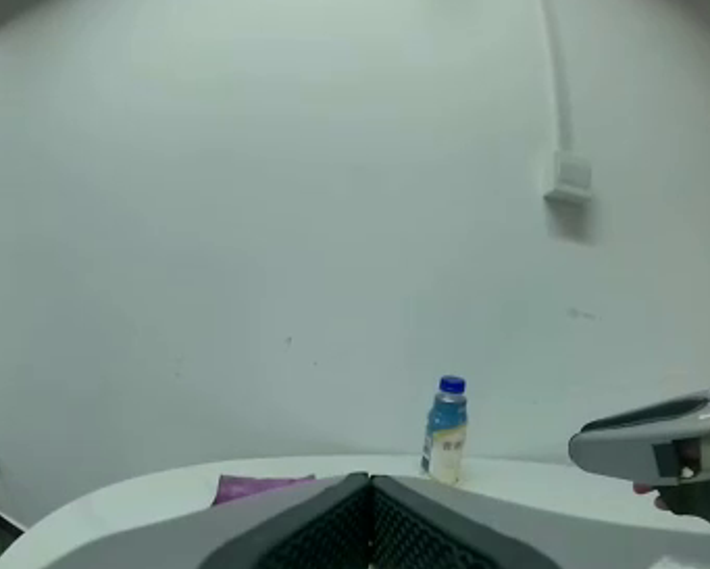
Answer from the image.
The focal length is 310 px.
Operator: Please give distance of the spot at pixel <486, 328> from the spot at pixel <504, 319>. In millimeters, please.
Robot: Around 43 millimeters.
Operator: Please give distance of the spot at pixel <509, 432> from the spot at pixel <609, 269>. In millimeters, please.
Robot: Around 425 millimeters.
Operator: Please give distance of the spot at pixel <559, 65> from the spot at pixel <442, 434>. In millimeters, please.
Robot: Around 855 millimeters.
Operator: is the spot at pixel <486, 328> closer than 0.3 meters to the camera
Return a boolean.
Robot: False
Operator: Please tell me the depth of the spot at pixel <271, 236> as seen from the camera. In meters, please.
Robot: 0.63 meters from the camera.
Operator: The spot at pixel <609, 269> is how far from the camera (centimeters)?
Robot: Looks like 58 centimeters.
